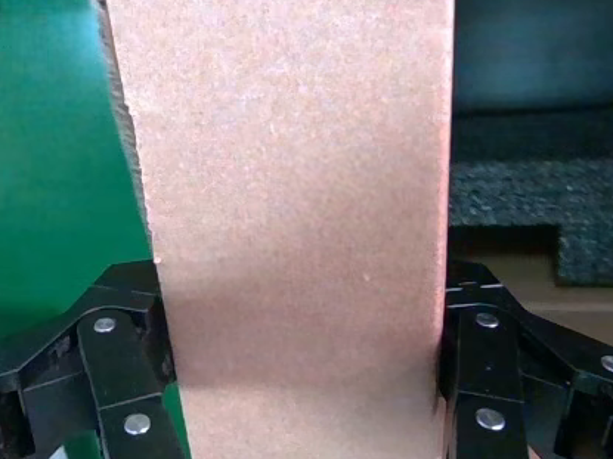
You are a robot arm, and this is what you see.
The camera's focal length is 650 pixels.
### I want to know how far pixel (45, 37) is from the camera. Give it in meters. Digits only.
1.32

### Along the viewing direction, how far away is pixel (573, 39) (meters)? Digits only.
0.41

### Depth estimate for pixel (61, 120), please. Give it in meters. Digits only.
1.42

